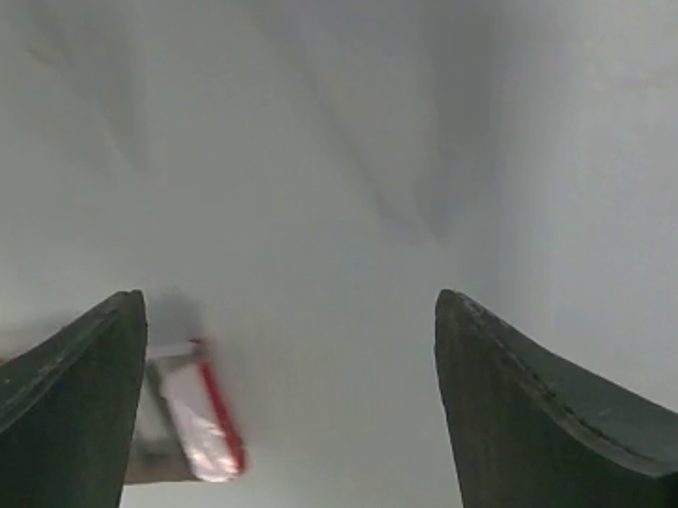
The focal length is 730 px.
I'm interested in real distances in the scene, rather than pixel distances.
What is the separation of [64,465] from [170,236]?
7.8cm

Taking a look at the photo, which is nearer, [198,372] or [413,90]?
[413,90]

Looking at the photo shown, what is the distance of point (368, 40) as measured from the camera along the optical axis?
140mm

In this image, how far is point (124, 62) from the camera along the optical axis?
0.149 metres

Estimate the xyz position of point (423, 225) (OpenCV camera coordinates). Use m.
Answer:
(0.018, -0.006, 0.158)

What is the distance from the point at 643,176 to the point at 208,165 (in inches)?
3.51

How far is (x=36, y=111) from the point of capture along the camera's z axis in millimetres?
157

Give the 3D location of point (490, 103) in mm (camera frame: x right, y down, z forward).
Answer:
(29, -29, 143)

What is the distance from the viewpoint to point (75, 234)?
0.562ft

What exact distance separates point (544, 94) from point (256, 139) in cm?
5.8

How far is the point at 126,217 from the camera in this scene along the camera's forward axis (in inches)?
6.58

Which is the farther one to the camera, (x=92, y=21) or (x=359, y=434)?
(x=359, y=434)

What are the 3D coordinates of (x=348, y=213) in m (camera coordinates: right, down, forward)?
(0.002, -0.009, 0.159)

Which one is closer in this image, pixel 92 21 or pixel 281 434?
pixel 92 21

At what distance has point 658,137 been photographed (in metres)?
0.142

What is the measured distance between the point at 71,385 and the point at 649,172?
0.371 ft

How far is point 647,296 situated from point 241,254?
3.49 inches

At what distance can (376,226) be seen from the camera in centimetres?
16.0

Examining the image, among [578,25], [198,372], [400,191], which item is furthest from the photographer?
[198,372]

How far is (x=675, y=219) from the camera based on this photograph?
0.150 m

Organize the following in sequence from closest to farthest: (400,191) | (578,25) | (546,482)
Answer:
1. (546,482)
2. (578,25)
3. (400,191)

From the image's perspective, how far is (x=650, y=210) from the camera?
15.0 centimetres

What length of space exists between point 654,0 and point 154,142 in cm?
10.2
